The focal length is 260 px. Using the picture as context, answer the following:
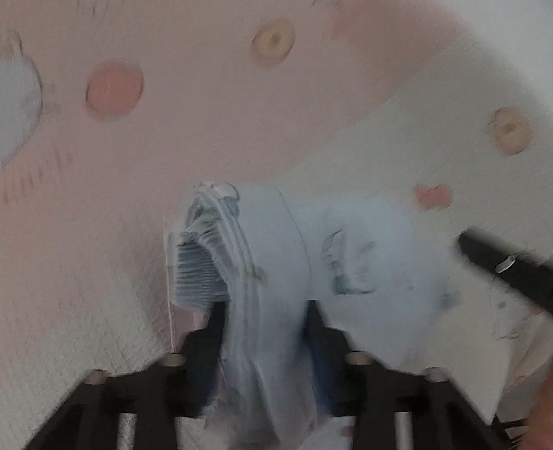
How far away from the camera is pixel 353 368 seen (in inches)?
2.91

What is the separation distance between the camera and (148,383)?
63 millimetres

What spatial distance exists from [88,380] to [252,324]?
67 mm

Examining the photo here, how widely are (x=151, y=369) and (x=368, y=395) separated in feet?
0.22

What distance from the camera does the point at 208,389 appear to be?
6.9cm

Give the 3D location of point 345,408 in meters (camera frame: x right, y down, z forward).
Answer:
(0.022, 0.056, 0.065)

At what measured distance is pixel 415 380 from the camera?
0.220 feet

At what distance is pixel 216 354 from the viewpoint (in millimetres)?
82

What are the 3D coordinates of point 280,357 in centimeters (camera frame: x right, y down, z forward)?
(0.2, 5.5, 10.0)

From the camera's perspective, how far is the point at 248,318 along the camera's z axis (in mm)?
98

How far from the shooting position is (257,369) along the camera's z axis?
9.3 centimetres

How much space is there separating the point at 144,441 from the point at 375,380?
68mm

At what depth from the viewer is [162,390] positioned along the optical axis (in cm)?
6.1

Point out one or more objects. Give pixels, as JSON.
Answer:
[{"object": "small pale-blue garment", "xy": [354, 253]}]
